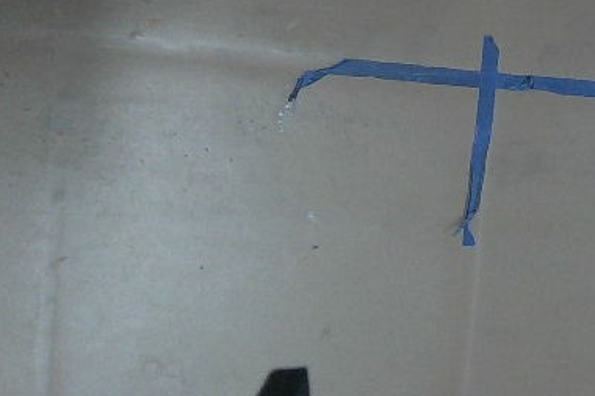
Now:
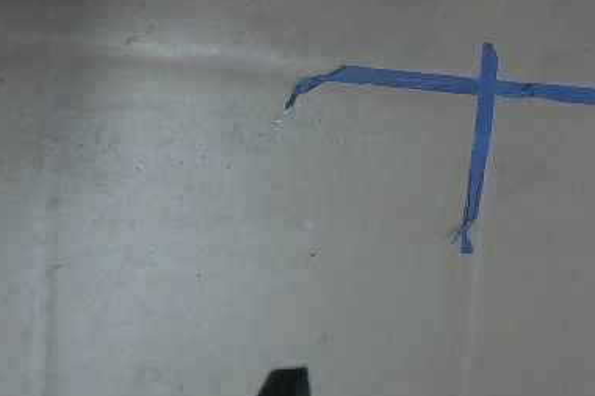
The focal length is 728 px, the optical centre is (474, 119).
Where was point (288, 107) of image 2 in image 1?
[291, 100]
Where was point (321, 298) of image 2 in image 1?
[324, 290]
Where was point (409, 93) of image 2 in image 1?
[410, 86]
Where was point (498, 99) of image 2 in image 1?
[499, 92]
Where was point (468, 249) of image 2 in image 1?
[470, 242]
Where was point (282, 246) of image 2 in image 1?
[285, 238]
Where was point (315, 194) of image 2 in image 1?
[317, 187]
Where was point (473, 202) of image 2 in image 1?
[474, 194]
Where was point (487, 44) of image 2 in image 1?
[488, 37]
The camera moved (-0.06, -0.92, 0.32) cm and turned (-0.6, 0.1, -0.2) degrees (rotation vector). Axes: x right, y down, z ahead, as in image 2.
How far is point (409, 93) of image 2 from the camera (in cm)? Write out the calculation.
Same point in image 1: (410, 86)
Lens distortion: small
With the camera's turn undone = (410, 86) rotated by (0.6, -0.1, 0.2) degrees = (409, 78)
Parallax in y = 78 − 93 = -15 px
Pixels from centre = 78 − 119 = -41 px
Depth = (focal length × move down − pixels from centre × move ahead) ÷ parallax = (728 × (-0.92) − (-41) × 0.32) ÷ (-15) = (-669.76 − (-13.12)) ÷ (-15) = -656.64 ÷ (-15) = 43.8 cm
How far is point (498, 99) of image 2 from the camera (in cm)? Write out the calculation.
Same point in image 1: (499, 92)
Lens distortion: small
With the camera's turn undone = (499, 92) rotated by (0.6, -0.1, 0.2) degrees = (498, 84)
Parallax in y = 84 − 99 = -15 px
Pixels from centre = 84 − 119 = -35 px
Depth = (focal length × move down − pixels from centre × move ahead) ÷ parallax = (728 × (-0.92) − (-35) × 0.32) ÷ (-15) = (-669.76 − (-11.2)) ÷ (-15) = -658.56 ÷ (-15) = 43.9 cm
